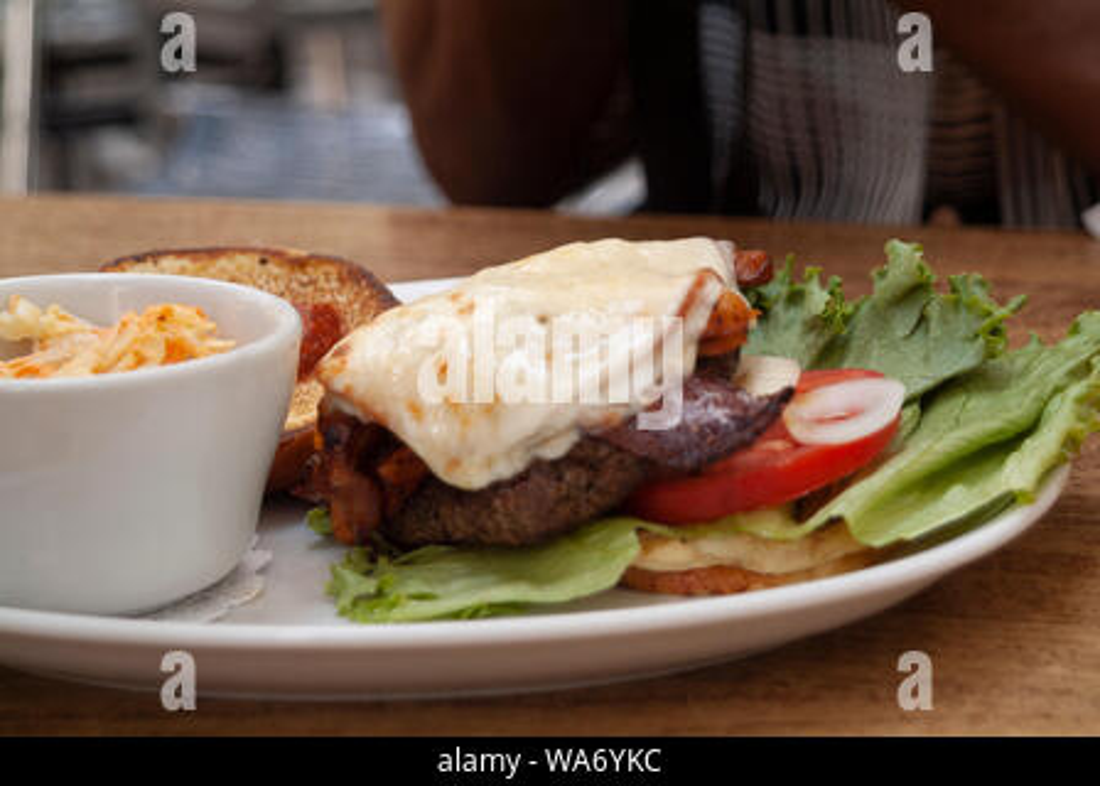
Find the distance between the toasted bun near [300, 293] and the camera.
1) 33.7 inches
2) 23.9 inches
2)
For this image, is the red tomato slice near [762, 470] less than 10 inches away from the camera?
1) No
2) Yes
1)
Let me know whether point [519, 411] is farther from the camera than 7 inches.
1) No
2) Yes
2)
